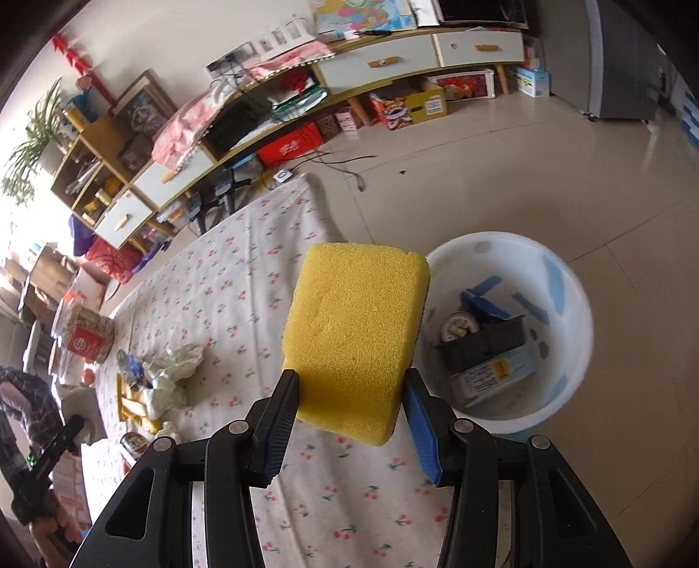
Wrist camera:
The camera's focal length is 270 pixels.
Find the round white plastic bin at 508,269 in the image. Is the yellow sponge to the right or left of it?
left
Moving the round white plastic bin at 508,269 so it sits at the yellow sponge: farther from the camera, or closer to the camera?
closer
